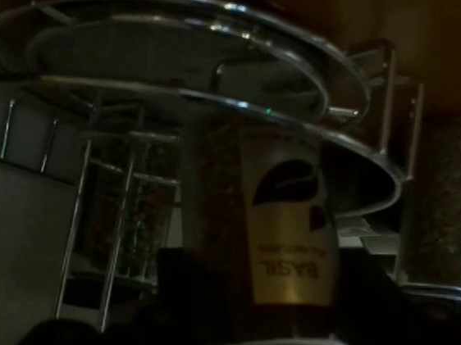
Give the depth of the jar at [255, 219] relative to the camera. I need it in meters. About 0.150 meters.
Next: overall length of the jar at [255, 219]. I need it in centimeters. Around 5.7 centimeters, longest side.
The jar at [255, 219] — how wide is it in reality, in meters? Roughly 0.039 meters.
